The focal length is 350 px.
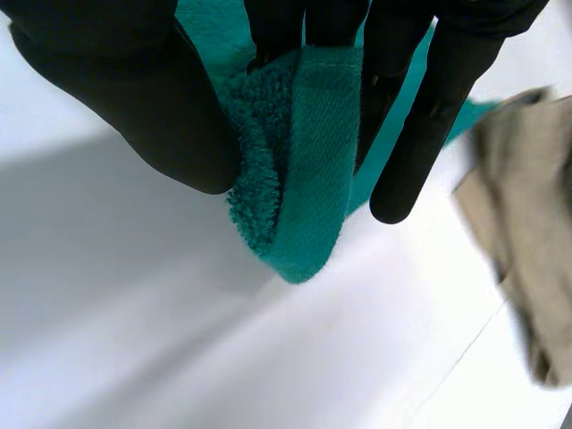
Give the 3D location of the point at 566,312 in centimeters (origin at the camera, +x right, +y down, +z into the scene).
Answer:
(22.2, 7.9, 27.4)

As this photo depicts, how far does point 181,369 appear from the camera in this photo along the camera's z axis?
17.5cm

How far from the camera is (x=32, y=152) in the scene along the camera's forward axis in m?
0.162

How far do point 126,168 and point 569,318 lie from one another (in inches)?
13.23

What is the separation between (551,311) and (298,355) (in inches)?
8.51

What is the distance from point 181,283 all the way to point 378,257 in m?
0.135

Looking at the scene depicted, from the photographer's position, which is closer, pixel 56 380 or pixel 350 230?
pixel 56 380

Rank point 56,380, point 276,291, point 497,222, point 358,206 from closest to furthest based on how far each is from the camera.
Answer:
point 56,380 → point 276,291 → point 358,206 → point 497,222

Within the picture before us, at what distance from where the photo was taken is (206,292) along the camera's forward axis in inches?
7.35

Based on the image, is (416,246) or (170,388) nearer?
(170,388)

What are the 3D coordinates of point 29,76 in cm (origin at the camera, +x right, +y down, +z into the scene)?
(-12.0, -6.4, 16.4)

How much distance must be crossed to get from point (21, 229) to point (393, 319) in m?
0.223

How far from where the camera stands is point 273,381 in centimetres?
19.4

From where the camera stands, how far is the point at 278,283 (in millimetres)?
206

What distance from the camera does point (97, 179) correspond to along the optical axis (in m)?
0.173

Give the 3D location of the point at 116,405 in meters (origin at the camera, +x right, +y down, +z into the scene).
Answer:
(-0.077, 0.090, 0.162)

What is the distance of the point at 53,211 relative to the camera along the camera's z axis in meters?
0.163

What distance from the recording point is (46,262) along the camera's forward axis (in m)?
0.158

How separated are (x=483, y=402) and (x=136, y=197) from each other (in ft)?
0.955

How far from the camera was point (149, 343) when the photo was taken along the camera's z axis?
0.555ft

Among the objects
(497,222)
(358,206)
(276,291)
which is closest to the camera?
(276,291)

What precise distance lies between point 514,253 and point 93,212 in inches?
11.95

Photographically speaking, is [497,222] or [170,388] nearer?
[170,388]
